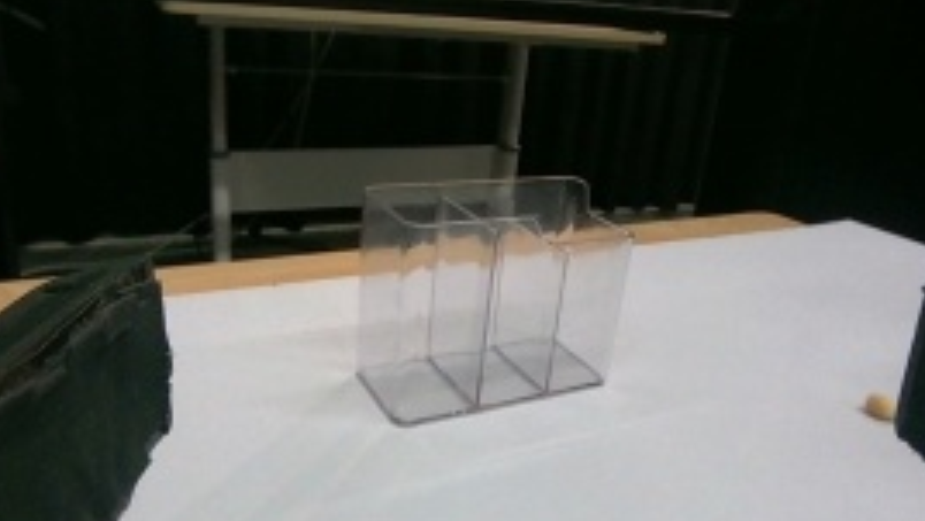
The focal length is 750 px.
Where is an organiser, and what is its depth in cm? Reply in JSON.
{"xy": [495, 263], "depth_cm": 34.4}
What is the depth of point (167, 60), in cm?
203.0
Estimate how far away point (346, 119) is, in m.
2.136
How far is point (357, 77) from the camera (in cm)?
209.5
